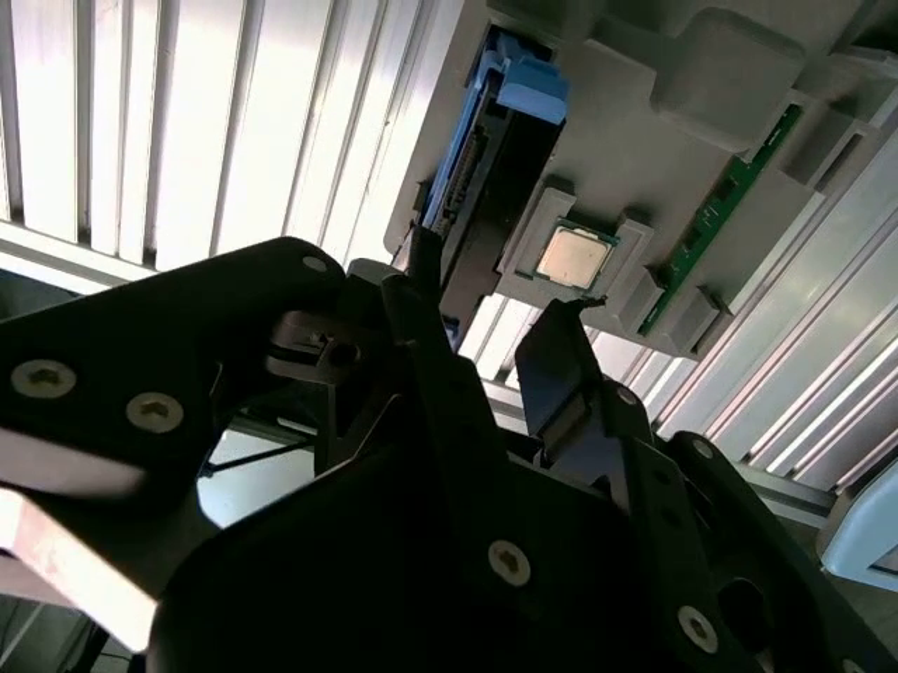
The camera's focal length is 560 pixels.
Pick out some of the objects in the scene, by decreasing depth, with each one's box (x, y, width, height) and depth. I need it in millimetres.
light blue plastic object: [821, 460, 77, 132]; 382 mm
green RAM module: [638, 104, 163, 231]; 274 mm
light blue plastic object: [497, 57, 71, 68]; 129 mm

